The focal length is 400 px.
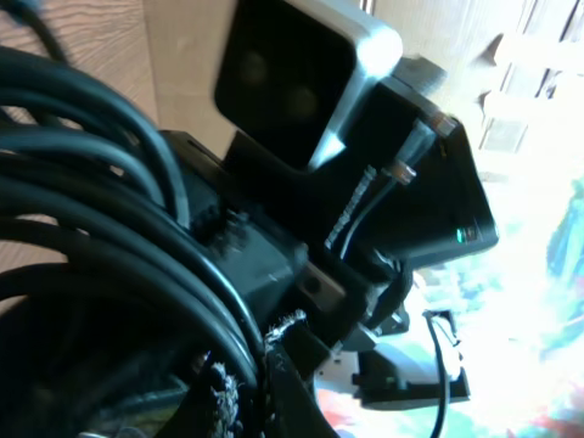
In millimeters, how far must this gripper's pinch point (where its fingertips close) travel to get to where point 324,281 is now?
44

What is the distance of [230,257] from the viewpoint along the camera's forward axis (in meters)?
0.109

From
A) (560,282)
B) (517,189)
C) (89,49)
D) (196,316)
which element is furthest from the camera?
(560,282)

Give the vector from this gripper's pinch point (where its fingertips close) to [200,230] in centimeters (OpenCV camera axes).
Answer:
(-1.9, -3.0, 2.7)

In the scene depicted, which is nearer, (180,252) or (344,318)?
(180,252)

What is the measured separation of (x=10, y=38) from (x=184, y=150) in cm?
34.4

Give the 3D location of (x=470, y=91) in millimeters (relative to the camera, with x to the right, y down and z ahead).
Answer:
(389, -280, 905)

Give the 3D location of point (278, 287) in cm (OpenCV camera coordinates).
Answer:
(-0.4, 2.1, 11.9)

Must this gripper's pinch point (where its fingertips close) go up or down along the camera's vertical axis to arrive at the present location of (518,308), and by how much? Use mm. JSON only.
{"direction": "down", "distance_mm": 264}

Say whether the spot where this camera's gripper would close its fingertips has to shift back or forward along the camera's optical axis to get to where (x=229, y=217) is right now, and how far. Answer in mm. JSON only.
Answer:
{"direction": "forward", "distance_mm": 30}

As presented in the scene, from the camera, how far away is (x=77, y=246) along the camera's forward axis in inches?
2.72

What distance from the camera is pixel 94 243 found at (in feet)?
0.232

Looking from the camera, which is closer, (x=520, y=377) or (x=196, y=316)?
(x=196, y=316)

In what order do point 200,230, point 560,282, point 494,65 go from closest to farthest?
1. point 200,230
2. point 494,65
3. point 560,282

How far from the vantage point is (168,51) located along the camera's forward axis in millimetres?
763

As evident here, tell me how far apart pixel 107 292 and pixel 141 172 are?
0.026m

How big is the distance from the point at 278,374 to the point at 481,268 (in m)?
1.310

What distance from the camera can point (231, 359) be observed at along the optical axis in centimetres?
7.7

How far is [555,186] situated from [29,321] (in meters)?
1.261

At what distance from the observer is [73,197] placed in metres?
0.068

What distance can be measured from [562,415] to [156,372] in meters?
2.238

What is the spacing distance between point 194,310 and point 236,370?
14 mm

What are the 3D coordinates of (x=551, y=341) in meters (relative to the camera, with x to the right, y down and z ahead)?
(0.933, 0.442, 1.504)

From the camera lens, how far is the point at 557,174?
42.14 inches

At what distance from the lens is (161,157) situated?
0.276 feet

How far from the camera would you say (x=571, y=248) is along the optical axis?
4.076 ft

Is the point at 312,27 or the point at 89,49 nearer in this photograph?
the point at 312,27
